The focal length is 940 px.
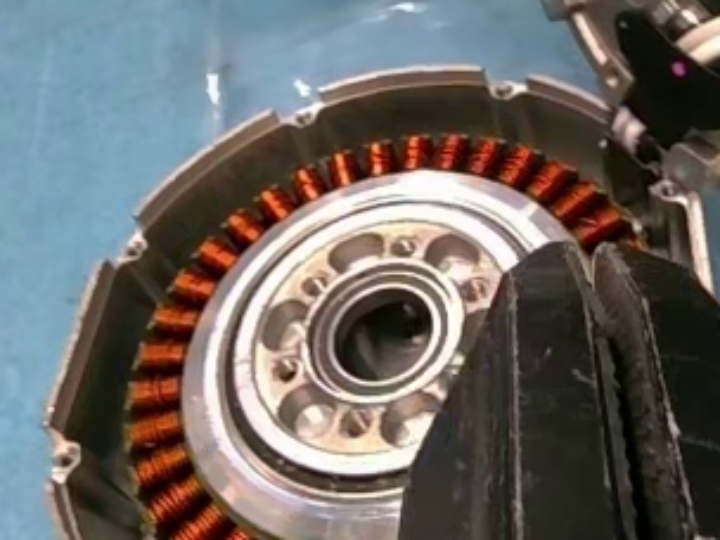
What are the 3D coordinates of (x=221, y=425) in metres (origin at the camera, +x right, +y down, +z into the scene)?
(-0.018, 0.021, 0.133)

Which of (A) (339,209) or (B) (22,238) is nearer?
(A) (339,209)

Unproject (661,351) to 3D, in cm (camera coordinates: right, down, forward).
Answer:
(2.3, 0.6, 7.1)

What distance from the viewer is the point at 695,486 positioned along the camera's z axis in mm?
60

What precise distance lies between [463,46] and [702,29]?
91mm

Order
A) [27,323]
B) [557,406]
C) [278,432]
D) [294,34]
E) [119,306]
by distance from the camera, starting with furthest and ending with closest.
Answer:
[294,34] > [27,323] > [119,306] > [278,432] > [557,406]

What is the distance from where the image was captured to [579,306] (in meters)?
0.081

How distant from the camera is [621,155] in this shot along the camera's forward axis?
0.132 meters

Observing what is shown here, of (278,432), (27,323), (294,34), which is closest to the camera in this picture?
(278,432)

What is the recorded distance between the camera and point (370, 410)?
12.5cm

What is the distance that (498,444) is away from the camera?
67mm

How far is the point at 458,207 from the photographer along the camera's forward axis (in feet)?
0.457

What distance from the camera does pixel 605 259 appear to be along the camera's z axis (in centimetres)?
9.3

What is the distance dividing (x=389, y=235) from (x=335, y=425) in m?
0.030

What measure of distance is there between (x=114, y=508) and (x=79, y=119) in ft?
0.380

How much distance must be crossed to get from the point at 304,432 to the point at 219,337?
0.021m

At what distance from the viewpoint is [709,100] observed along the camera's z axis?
0.113 metres

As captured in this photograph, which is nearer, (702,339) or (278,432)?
(702,339)

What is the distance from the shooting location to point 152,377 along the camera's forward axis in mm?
143

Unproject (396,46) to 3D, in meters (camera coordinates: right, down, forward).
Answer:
(0.008, -0.050, 0.206)

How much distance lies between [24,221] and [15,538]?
73mm

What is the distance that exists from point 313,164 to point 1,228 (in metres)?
0.088

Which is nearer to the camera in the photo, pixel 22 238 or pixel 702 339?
pixel 702 339
